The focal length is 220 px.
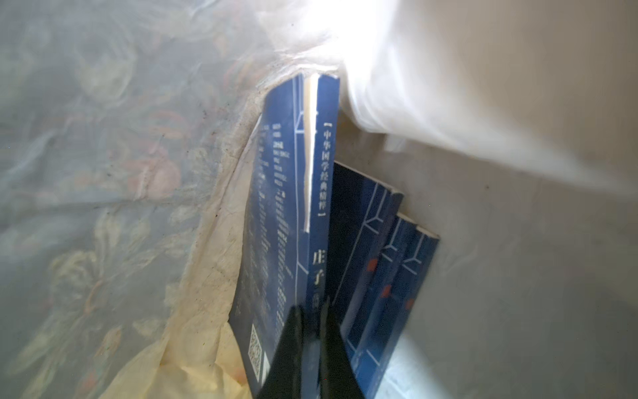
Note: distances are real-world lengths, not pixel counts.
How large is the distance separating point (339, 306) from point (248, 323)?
2.46 inches

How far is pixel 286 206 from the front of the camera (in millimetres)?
96

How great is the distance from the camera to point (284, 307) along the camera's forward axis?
0.321 ft

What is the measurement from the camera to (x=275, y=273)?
4.17 inches

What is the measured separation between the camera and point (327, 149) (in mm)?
79

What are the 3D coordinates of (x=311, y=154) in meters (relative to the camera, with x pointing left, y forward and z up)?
(0.000, 0.078, 0.013)

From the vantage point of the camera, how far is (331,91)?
7.6 centimetres

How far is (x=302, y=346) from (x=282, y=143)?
0.073 m

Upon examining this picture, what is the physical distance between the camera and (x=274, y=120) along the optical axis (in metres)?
0.100

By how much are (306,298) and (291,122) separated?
63 mm

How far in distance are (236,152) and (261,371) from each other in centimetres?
12.3

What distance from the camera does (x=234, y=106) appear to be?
0.439ft

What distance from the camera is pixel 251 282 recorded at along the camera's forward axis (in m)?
0.136

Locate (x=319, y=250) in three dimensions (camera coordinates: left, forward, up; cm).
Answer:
(-0.3, 8.4, -2.0)

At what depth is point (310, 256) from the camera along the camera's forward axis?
0.271 ft

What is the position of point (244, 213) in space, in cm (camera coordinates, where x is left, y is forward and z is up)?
(4.8, 16.0, -1.3)

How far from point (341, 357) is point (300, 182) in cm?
5.5
